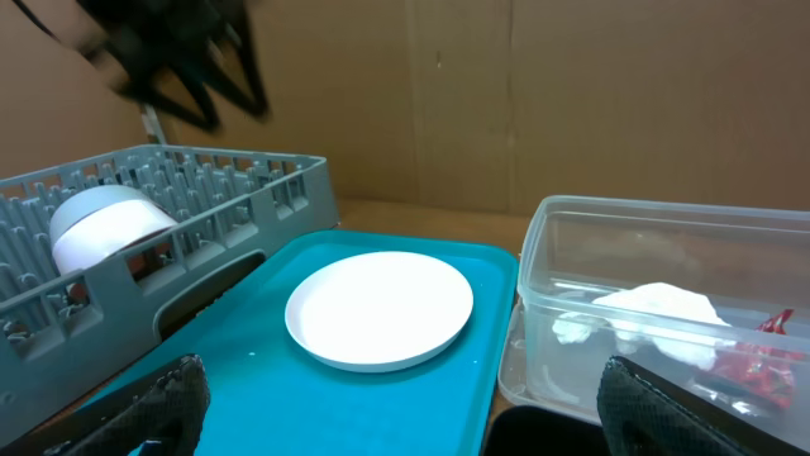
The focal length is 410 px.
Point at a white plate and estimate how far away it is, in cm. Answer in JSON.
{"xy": [377, 310], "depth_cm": 42.1}
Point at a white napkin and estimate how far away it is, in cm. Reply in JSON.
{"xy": [656, 298], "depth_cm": 34.4}
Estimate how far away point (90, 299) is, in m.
0.377
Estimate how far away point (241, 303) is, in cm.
46.0
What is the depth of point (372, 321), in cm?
40.7
